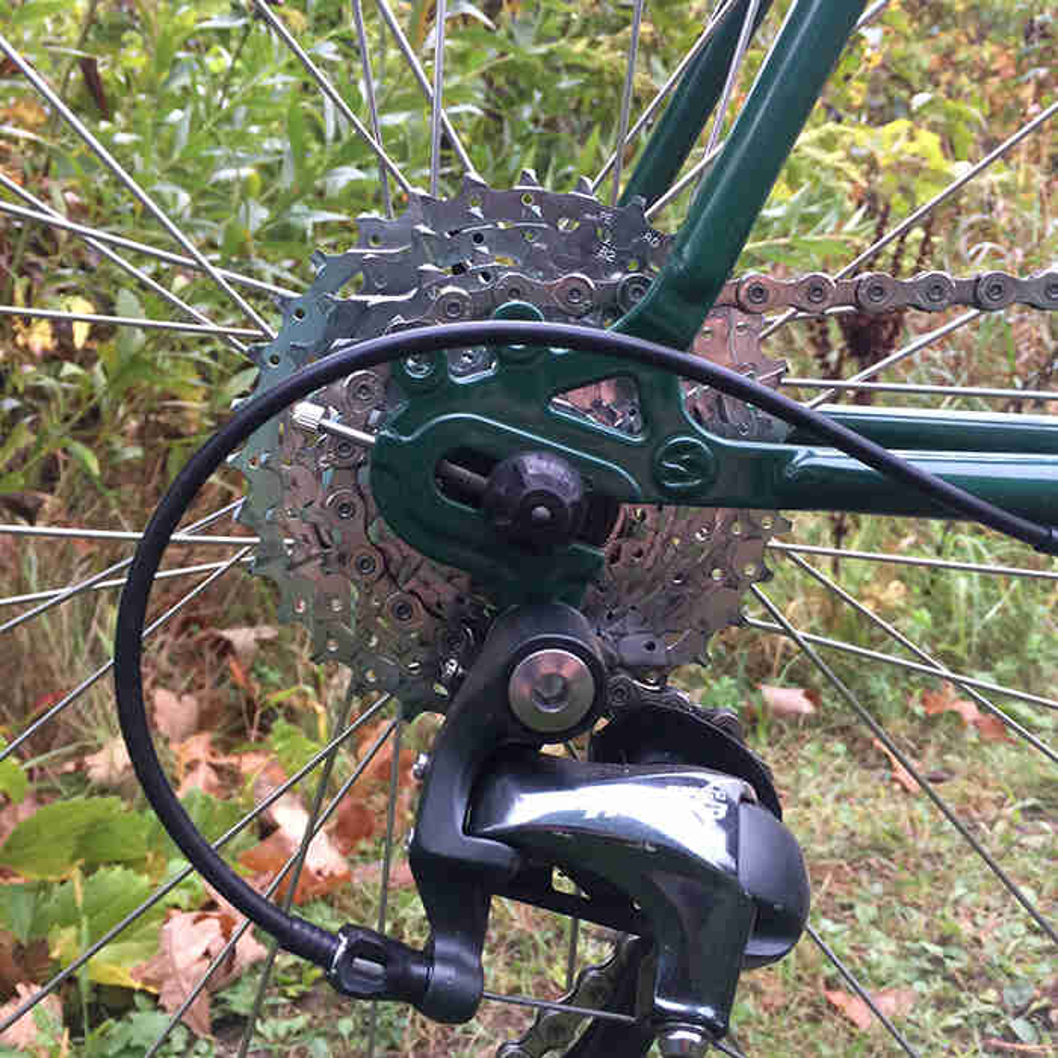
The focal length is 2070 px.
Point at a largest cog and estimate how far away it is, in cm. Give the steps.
Position in the image: (328, 475)
Edge pixels: (442, 706), (523, 176)
Size in pixels = √((523 − 442)² + (706 − 176)²) = 536 px
Physical size ≈ 11.3 cm
Distance from the camera = focal length × physical size ÷ size in pixels = 2070 × 11.3 ÷ 536 = 43.6 cm
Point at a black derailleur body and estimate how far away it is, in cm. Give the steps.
Position in the image: (593, 825)
Edge pixels: (420, 798), (806, 875)
Size in pixels = √((806 − 420)² + (875 − 798)²) = 394 px
Physical size ≈ 7.8 cm
Distance from the camera = focal length × physical size ÷ size in pixels = 2070 × 7.8 ÷ 394 = 41.0 cm
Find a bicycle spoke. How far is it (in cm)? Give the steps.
Position in the image: (296, 871)
Edge pixels: (242, 1055), (351, 677)
Size in pixels = √((351 − 242)² + (1055 − 677)²) = 393 px
Physical size ≈ 9.2 cm
Distance from the camera = focal length × physical size ÷ size in pixels = 2070 × 9.2 ÷ 393 = 48.5 cm
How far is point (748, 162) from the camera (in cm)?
39.8
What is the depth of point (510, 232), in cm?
43.2
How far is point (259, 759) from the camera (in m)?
0.670
